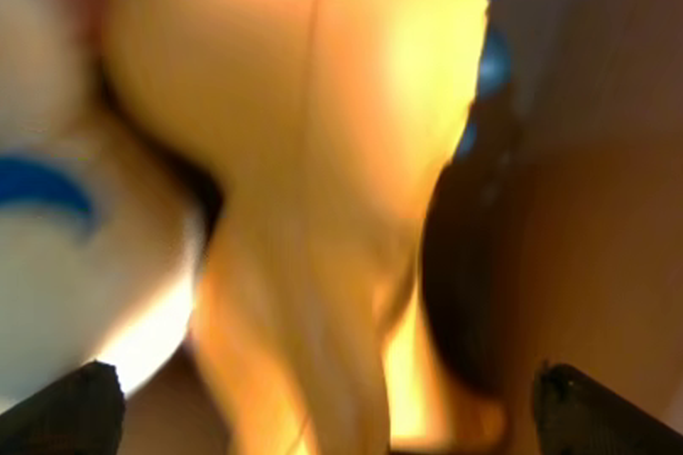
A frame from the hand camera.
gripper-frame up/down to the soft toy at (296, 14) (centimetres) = up 5.9
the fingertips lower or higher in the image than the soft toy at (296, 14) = lower
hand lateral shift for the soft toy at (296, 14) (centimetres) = left 0.4
